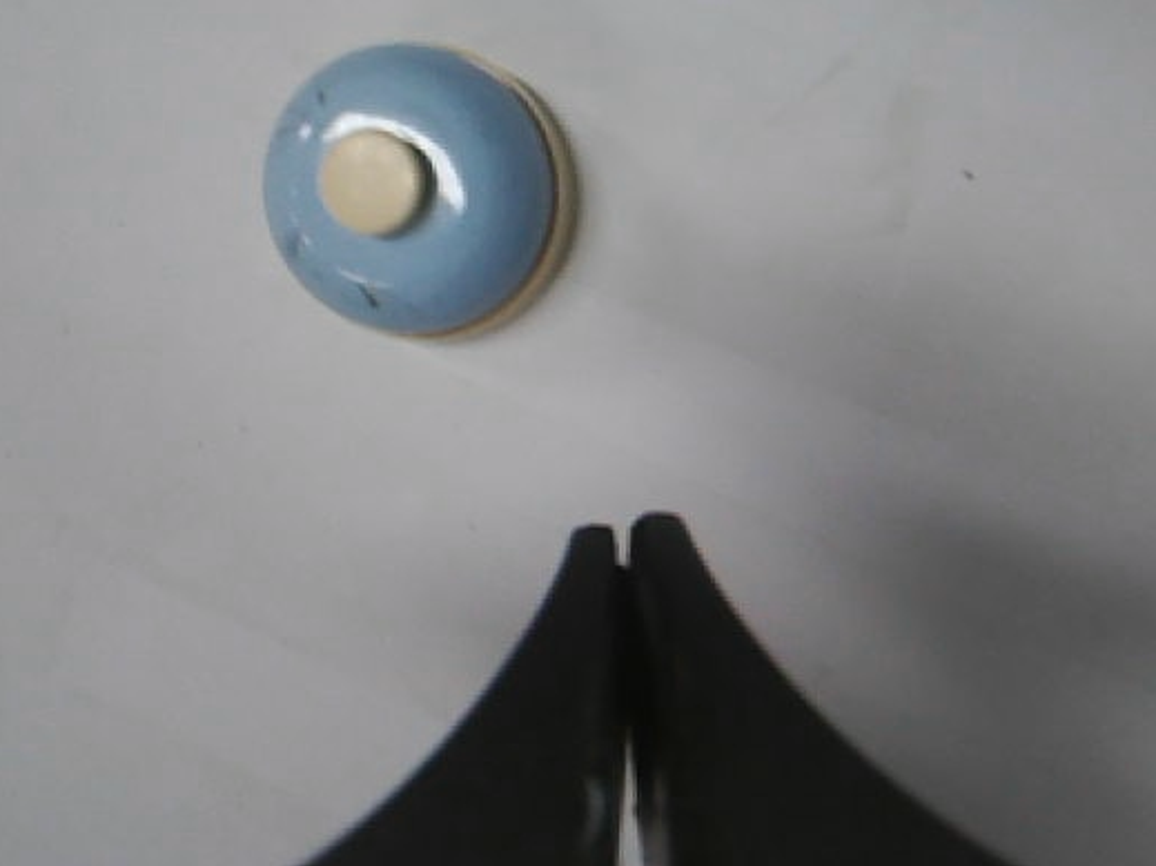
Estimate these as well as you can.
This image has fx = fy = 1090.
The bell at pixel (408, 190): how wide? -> about 0.063 meters
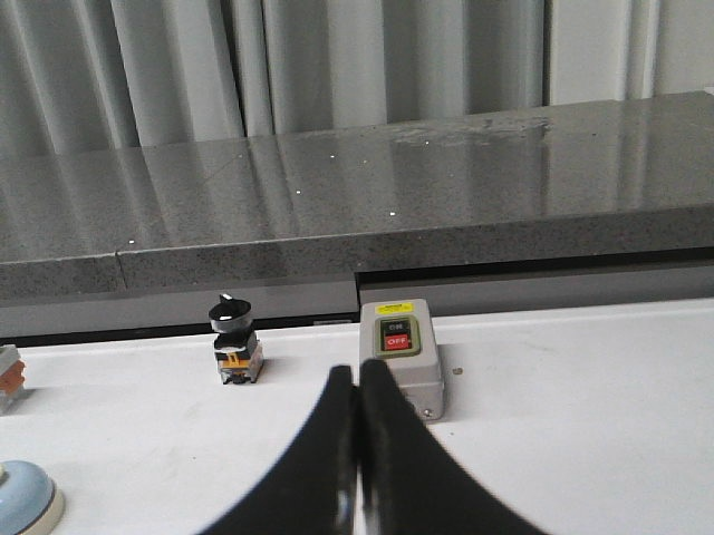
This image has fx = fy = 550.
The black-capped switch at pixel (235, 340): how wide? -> about 0.033 meters
